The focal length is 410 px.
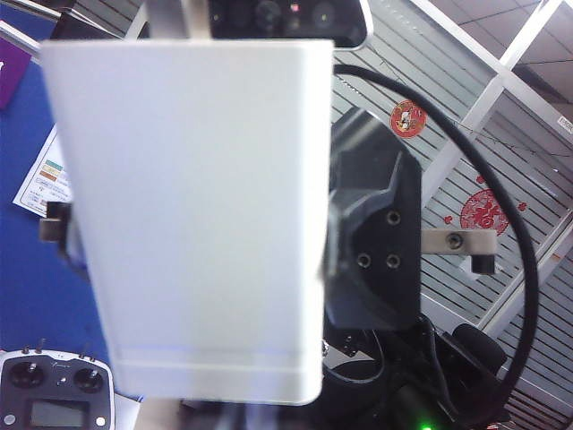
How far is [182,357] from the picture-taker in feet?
0.358

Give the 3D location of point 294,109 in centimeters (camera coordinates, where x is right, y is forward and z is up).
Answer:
(0.0, 9.3, 2.4)

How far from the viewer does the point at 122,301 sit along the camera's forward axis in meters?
0.103

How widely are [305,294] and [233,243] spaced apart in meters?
0.023

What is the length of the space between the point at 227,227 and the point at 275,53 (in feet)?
0.141

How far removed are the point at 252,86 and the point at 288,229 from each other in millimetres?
36

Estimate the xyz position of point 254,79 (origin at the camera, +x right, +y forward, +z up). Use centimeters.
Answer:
(-0.9, 9.1, 3.1)

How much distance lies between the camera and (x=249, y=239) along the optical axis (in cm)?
10.3

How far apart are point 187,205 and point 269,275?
0.027 meters

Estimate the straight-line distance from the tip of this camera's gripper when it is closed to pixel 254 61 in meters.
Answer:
0.073

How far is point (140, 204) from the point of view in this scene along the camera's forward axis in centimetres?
10.2

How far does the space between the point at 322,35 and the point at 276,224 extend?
0.293 feet

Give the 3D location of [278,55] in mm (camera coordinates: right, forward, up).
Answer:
(-3, 92, 36)

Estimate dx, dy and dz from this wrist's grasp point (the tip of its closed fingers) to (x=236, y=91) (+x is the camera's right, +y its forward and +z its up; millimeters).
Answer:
(-4, -3, 66)

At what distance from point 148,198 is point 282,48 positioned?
1.91 inches

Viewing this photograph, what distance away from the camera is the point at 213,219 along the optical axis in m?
0.102

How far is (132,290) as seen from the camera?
103mm

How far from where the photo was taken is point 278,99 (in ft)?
0.302

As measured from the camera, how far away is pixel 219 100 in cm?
9.3

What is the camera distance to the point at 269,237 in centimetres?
10.3
